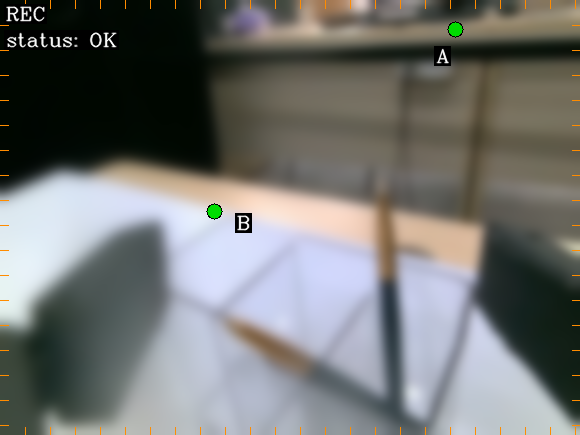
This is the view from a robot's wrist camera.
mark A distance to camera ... 1155 millimeters.
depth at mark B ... 444 millimeters.
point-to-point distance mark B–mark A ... 1064 millimeters.
